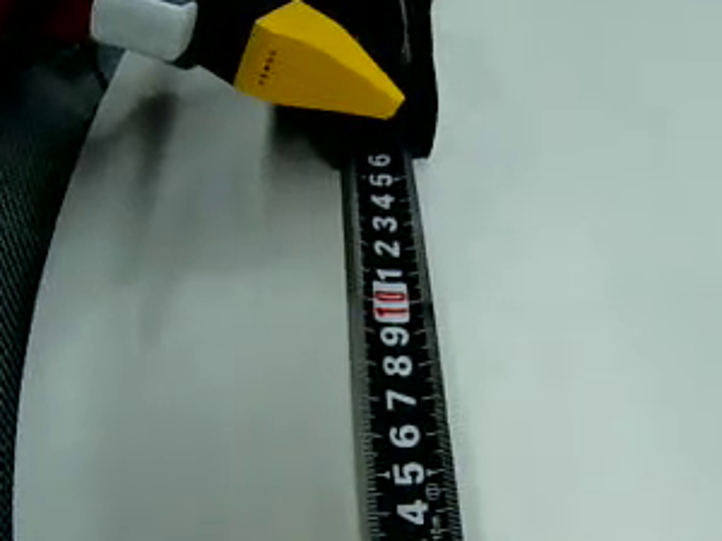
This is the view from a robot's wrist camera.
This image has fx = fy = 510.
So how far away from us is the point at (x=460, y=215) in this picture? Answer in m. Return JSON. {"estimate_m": 0.17}
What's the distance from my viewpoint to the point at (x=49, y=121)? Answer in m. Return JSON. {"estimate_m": 0.25}
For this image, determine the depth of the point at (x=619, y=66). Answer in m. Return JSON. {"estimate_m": 0.21}
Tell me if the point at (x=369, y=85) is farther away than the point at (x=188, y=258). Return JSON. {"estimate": false}
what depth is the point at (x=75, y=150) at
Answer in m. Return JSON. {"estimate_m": 0.25}
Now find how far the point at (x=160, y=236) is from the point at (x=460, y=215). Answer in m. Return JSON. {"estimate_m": 0.12}
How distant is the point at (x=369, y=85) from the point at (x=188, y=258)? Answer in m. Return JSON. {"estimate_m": 0.09}
